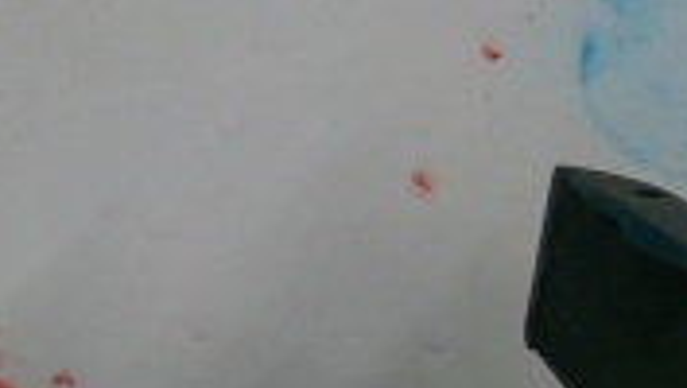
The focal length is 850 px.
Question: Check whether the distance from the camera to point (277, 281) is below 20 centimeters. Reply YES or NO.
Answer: YES.

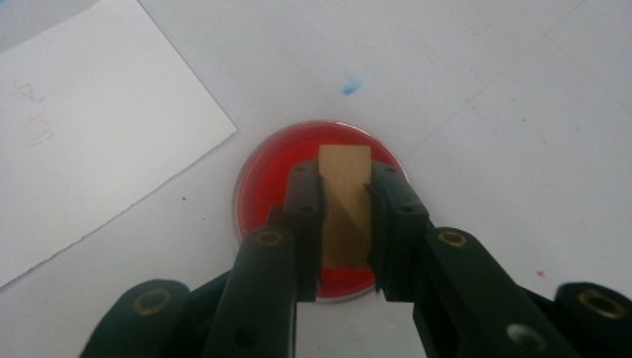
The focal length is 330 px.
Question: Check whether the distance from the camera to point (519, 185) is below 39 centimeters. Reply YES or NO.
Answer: YES.

